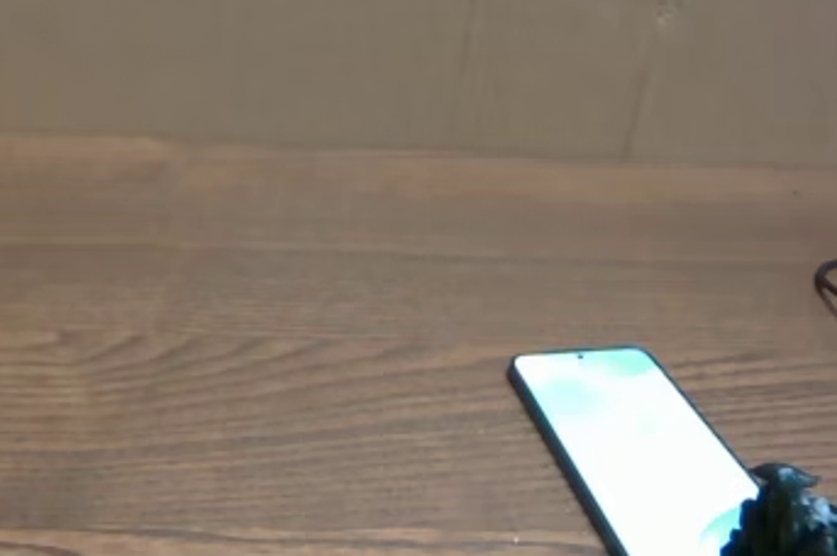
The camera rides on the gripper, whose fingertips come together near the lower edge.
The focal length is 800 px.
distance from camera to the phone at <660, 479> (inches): 12.8
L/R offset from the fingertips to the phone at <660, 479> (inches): right 5.7
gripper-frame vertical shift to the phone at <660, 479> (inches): down 6.1
